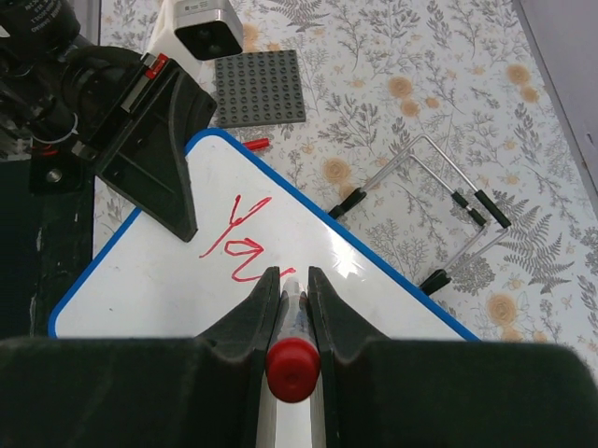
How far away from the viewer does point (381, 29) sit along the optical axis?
1.997ft

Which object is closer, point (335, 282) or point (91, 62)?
point (335, 282)

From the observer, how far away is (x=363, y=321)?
93 mm

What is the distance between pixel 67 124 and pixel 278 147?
0.29 meters

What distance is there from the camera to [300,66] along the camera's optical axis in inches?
22.73

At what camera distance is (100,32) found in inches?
22.84

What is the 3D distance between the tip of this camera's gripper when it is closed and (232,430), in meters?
0.09

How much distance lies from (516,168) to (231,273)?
1.587ft

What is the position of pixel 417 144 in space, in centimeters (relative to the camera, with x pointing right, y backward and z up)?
(17.6, -54.6, 12.5)

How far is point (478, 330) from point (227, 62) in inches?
20.73

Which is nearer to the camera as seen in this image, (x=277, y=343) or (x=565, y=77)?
(x=277, y=343)

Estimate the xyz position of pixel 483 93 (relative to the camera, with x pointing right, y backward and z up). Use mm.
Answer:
(294, -580, 214)

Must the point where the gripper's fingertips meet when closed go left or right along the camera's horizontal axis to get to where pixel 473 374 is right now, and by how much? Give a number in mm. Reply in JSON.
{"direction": "right", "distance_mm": 17}

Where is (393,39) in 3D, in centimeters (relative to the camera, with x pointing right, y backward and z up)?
(15.6, -60.3, 31.2)

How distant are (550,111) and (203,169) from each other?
580 mm

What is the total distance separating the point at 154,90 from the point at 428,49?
0.51 meters

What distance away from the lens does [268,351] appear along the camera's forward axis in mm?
76

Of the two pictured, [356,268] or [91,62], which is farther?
[91,62]

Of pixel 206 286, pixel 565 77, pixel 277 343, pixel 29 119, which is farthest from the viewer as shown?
pixel 565 77

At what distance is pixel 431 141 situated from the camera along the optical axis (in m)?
0.54

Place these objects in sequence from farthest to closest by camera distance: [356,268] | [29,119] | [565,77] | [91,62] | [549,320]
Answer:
[565,77] > [549,320] > [29,119] > [91,62] > [356,268]

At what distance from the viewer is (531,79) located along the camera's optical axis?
0.59 meters

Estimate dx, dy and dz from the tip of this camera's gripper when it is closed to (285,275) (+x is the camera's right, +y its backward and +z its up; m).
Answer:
(-0.008, -0.099, -0.013)

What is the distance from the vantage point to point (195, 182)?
0.27m

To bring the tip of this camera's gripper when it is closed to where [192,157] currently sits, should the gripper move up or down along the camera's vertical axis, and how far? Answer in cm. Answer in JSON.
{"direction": "up", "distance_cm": 7.2}

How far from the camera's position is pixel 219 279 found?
25.8 centimetres

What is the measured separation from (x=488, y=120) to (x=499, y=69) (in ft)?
0.35
